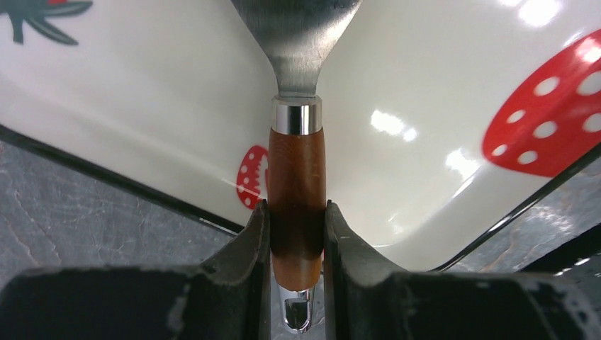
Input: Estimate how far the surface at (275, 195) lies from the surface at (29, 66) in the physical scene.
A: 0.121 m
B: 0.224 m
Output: A: 0.121 m
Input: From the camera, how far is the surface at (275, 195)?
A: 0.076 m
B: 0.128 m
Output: B: 0.128 m
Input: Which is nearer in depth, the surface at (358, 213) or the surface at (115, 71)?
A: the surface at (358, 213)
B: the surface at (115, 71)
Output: B: the surface at (115, 71)
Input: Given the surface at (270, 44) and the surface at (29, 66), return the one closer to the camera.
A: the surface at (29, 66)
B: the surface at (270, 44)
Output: B: the surface at (270, 44)
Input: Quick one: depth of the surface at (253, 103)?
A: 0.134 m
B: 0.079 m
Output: A: 0.134 m
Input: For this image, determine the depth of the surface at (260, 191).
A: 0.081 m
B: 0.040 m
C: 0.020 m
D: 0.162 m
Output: D: 0.162 m
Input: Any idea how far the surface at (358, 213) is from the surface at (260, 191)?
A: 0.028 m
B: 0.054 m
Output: B: 0.054 m
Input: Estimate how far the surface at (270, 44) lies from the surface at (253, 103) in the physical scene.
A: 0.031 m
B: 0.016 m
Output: A: 0.031 m
